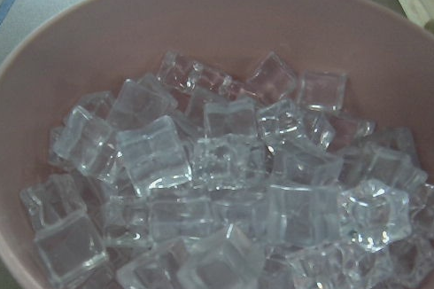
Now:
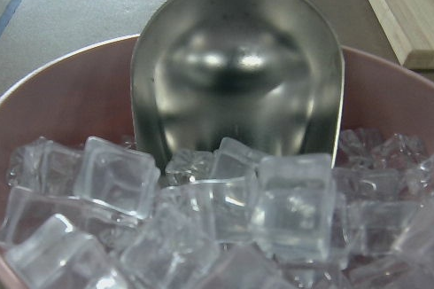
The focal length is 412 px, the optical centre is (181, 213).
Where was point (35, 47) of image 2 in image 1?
[50, 12]
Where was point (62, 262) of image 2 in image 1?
moved
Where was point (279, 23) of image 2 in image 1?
out of view
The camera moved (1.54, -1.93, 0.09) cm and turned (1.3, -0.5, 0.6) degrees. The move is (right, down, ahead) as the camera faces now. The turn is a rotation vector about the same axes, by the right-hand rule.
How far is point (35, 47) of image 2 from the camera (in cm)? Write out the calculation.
In image 1: (50, 12)
Lens distortion: small
With the camera's turn undone = (50, 12) rotated by (-1.3, 0.5, -0.6) degrees = (53, 25)
Parallax in y = 25 - 47 = -22 px
Pixels from centre = 25 - 213 = -188 px
Depth = (focal length * move down - pixels from centre * move ahead) / parallax = (412 * (-1.93) - (-188) * 0.09) / (-22) = (-795.16 - (-16.92)) / (-22) = -778.24 / (-22) = 35.4 cm
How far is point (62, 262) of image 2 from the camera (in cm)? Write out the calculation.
In image 1: it moved, so can't triangulate
Depth by eye ~ 14.3 cm
